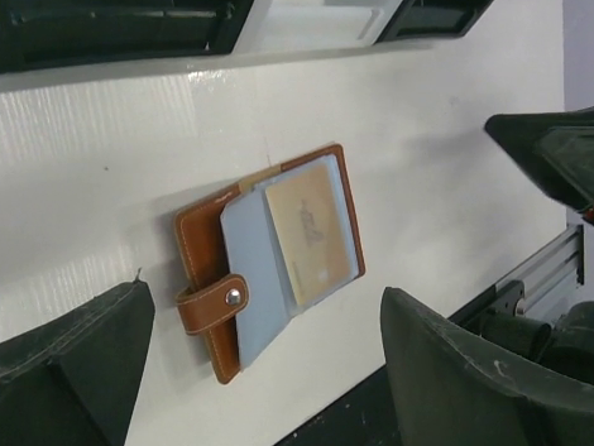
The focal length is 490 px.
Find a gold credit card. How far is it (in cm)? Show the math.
Position in the image: (301, 201)
Opposite edges: (295, 176), (327, 292)
Size in the image = √((327 - 295)² + (292 - 176)²) = 120 px
Actual size ≈ 8.5 cm
Depth = focal length · actual size / size in the image = 490 · 8.5 / 120 = 34.7 cm
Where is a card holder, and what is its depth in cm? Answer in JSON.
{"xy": [216, 296], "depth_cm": 25.3}
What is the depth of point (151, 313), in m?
0.152
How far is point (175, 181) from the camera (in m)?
0.275
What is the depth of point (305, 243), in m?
0.332
